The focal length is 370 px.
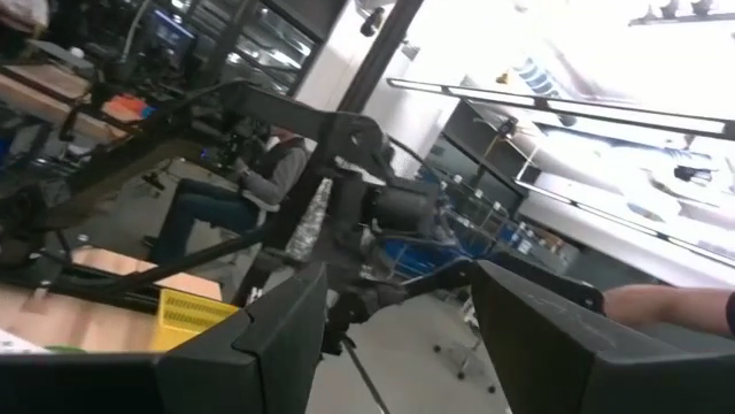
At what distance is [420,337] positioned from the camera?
12.568ft

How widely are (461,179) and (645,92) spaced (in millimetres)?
2554

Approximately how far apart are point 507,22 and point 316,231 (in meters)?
3.568

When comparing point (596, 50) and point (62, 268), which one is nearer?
point (62, 268)

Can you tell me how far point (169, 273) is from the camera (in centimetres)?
66.0

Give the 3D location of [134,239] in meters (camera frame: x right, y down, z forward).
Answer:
(-1.583, 0.196, 2.487)

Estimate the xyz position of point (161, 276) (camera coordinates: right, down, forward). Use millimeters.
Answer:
(-370, 117, 656)

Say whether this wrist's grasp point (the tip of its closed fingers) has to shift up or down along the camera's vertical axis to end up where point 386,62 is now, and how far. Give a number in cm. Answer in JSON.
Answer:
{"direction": "up", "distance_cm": 29.8}

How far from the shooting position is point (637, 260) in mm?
4522

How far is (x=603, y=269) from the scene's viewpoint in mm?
4737

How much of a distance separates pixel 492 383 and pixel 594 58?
3103 mm

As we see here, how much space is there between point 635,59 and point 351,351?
3.067m

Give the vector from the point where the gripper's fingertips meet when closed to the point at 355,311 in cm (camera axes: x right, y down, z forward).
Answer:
(-4.4, 21.5, 76.0)

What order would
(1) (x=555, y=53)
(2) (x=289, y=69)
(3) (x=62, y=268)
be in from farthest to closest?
(2) (x=289, y=69) → (1) (x=555, y=53) → (3) (x=62, y=268)

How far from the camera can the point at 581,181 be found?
193.81 inches

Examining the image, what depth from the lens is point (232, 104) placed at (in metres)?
0.487

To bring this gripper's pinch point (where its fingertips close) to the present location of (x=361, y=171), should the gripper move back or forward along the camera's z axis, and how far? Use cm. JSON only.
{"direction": "forward", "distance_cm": 34.3}

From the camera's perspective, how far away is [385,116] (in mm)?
4772

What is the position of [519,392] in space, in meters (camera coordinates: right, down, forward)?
(0.033, 0.040, 0.081)

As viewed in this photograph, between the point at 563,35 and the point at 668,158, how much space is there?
1.647 meters

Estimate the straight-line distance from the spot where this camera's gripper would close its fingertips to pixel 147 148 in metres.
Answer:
0.516

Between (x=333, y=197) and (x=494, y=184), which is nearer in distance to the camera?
(x=333, y=197)

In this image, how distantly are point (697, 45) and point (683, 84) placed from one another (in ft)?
1.421

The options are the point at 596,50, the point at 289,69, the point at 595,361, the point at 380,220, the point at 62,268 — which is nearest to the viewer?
the point at 595,361

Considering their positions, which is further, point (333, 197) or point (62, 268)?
point (62, 268)

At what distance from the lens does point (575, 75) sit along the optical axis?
3381 mm

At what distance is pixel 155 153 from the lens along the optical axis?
1.675ft
